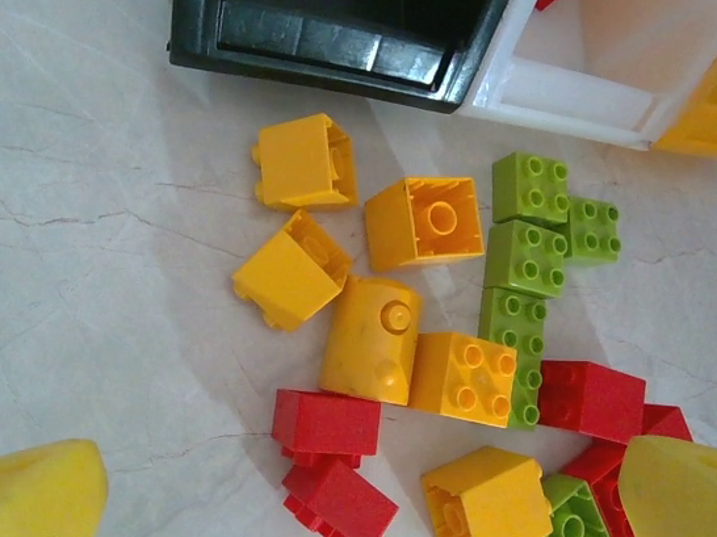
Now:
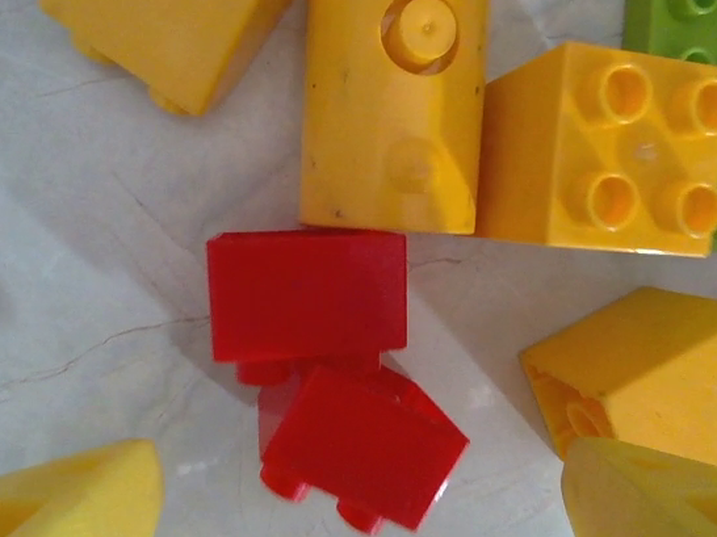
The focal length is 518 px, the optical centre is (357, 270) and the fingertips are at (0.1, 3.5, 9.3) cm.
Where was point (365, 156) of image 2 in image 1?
[367, 365]
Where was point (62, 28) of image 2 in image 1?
[226, 279]
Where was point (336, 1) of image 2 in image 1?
[362, 298]
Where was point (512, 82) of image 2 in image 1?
[429, 338]
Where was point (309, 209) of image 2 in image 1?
[336, 385]
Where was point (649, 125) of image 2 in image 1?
[483, 368]
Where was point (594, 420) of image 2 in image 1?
[457, 512]
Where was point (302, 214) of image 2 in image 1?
[330, 386]
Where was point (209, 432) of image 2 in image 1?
[251, 502]
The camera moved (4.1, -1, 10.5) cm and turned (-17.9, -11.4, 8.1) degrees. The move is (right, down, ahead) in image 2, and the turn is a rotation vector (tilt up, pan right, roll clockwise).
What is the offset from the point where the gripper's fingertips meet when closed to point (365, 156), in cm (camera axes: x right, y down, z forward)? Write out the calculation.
In image 1: (367, 365)
Lens distortion: small
Corrected for the turn = (367, 365) rotated by (17.9, 11.4, -8.1) degrees = (474, 192)
Disparity in x = 474 − 365 = 109 px
Pixels from centre = 474 − 357 = 117 px
Depth = (focal length × move right − pixels from centre × move ahead) / disparity = (518 × 4.1 − 117 × 10.5) / 109 = (2123.8 − 1228.5) / 109 = 895.3 / 109 = 8.2 cm
Right of the camera = (x − centre x) × depth / focal length = (365 − 357) × 8.2 / 518 = 0.1 cm
Down from the camera = (y − centre y) × depth / focal length = (156 − 270) × 8.2 / 518 = -1.8 cm
From the fingertips = (right, down, depth) − fingertips = (0.1, -1.8, 8.2) − (0.1, 3.5, 9.3) = (0.0, -5.3, -1.1) cm
Between the fingers? no
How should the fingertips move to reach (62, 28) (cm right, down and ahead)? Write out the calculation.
In image 1: (226, 279)
Lens distortion: small
Corrected for the turn = (226, 279) rotated by (17.9, 11.4, -8.1) degrees = (320, 127)
Disparity in x = 320 − 62 = 258 px
Pixels from centre = 320 − 357 = -37 px
Depth = (focal length × move right − pixels from centre × move ahead) / disparity = (518 × 4.1 − (-37) × 10.5) / 258 = (2123.8 − (-388.5)) / 258 = 2512.3 / 258 = 9.7 cm
Right of the camera = (x − centre x) × depth / focal length = (62 − 357) × 9.7 / 518 = -5.5 cm
Down from the camera = (y − centre y) × depth / focal length = (28 − 270) × 9.7 / 518 = -4.5 cm
From the fingertips = (right, down, depth) − fingertips = (-5.5, -4.5, 9.7) − (0.1, 3.5, 9.3) = (-5.6, -8.0, 0.4) cm
Between the fingers? no
